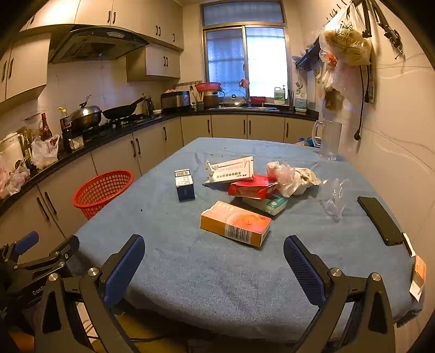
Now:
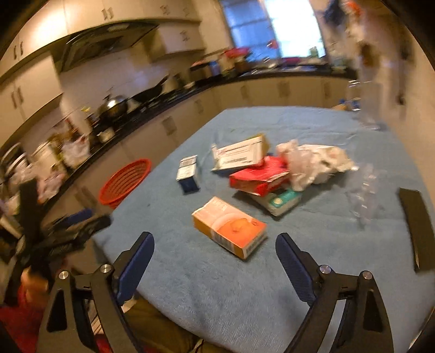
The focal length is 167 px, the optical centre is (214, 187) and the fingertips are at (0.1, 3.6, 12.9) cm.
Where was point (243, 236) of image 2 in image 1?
[256, 227]
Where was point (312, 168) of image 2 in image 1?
[295, 181]
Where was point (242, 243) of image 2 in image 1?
[259, 231]
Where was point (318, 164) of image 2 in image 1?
[299, 178]
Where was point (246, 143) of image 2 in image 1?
[239, 161]
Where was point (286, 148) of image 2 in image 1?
[275, 166]
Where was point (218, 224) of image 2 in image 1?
[231, 220]
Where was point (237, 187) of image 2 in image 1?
[236, 194]
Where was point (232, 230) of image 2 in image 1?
[246, 224]
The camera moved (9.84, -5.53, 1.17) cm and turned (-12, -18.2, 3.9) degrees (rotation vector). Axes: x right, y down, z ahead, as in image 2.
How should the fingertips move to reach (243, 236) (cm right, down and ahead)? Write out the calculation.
Match in image 1: (256, 227)
Lens distortion: small
Without the rotation = (256, 227) rotated by (12, 18.2, -3.9) degrees = (319, 189)
Shift in x = 319 - 243 = 76 px
Pixels from centre = 319 - 214 = 105 px
Depth = (focal length * move right - pixels from centre * move ahead) / shift = (167 * 9.84 - 105 * 1.17) / 76 = (1643.28 - 122.85) / 76 = 1520.43 / 76 = 20.0 cm
Right of the camera: about 3.6 cm
Down from the camera: about 6.1 cm
Offset = (right, down, depth) - fingertips = (3.6, 6.1, 20.0) - (0.1, 3.6, 12.9) = (3.5, 2.5, 7.1) cm
Between the fingers? no
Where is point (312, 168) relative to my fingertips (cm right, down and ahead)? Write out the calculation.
Match in image 1: (295, 181)
Lens distortion: significant, but it mostly cancels in the depth
Without the rotation = (295, 181) rotated by (12, 18.2, -3.9) degrees = (379, 129)
Shift in x = 379 - 312 = 67 px
Pixels from centre = 379 - 214 = 165 px
Depth = (focal length * move right - pixels from centre * move ahead) / shift = (167 * 9.84 - 165 * 1.17) / 67 = (1643.28 - 193.05) / 67 = 1450.23 / 67 = 21.6 cm
Right of the camera: about 14.6 cm
Down from the camera: about -2.8 cm
Offset = (right, down, depth) - fingertips = (14.6, -2.8, 21.6) - (0.1, 3.6, 12.9) = (14.5, -6.4, 8.7) cm
Between the fingers? no
